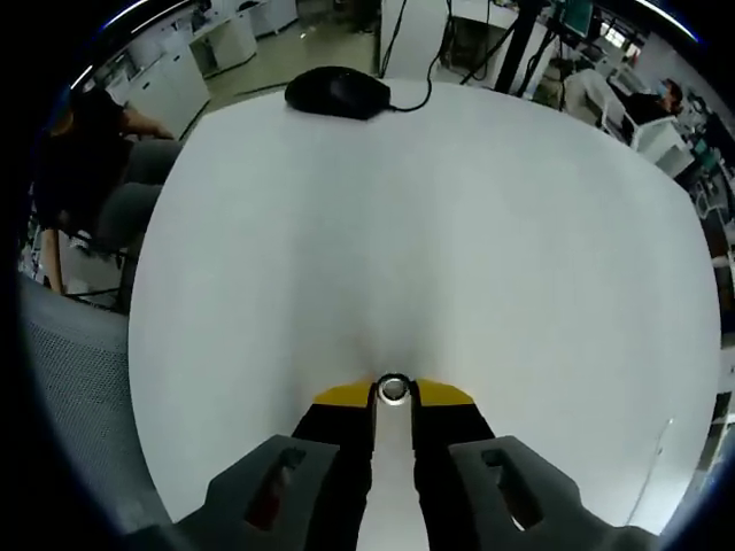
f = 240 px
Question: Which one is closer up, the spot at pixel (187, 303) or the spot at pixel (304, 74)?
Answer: The spot at pixel (187, 303).

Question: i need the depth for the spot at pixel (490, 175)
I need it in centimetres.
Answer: 17.2 cm.

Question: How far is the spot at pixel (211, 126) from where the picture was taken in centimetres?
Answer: 20.2 cm.

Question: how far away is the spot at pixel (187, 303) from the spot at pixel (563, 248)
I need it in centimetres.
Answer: 29.4 cm.

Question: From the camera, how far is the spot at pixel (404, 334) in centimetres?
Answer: 13.6 cm.

